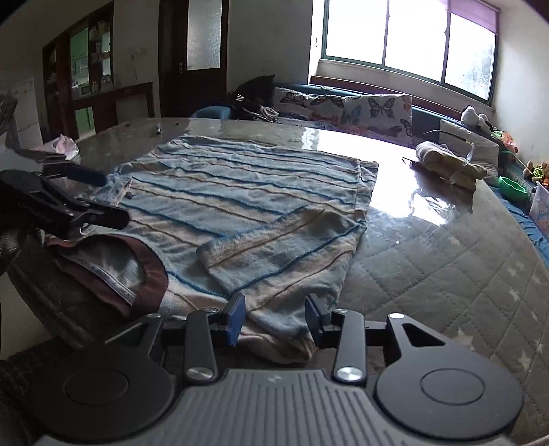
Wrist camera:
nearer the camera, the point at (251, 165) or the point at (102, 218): the point at (102, 218)
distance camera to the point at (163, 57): 212.5 cm
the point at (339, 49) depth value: 223.0 cm
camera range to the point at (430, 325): 17.7 cm
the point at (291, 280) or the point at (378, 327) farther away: the point at (291, 280)
